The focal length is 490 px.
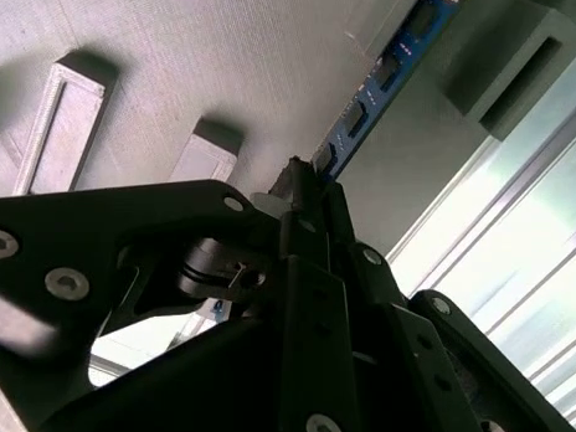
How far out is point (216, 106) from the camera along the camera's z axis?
0.168m

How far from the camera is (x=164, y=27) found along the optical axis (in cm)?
15.5

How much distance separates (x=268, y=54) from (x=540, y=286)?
152 mm

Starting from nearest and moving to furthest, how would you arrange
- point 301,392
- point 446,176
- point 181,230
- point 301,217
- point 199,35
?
point 301,392
point 181,230
point 301,217
point 199,35
point 446,176

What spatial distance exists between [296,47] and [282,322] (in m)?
0.104

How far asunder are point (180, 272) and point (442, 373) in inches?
2.26

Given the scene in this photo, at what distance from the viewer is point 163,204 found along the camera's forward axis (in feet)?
0.331

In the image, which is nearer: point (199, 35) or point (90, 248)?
point (90, 248)

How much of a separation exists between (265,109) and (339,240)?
6.1 centimetres

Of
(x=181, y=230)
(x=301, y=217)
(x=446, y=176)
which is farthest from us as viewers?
(x=446, y=176)

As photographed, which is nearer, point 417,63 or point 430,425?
point 430,425

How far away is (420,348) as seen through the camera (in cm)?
9.1

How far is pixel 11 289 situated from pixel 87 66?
0.111 metres

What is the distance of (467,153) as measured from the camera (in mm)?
176

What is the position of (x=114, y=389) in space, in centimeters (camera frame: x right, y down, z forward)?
(-2.3, 2.3, 6.4)

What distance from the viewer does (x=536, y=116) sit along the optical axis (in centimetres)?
17.5

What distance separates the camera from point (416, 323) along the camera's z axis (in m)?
0.098

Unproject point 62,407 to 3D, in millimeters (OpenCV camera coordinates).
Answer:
(-29, 25, 62)

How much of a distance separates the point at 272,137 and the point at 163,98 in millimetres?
39

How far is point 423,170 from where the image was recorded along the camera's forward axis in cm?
18.0

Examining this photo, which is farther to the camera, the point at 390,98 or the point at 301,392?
the point at 390,98

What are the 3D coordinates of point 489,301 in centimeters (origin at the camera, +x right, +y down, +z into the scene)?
(8.9, 3.8, 21.9)

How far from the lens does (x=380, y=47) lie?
0.448ft
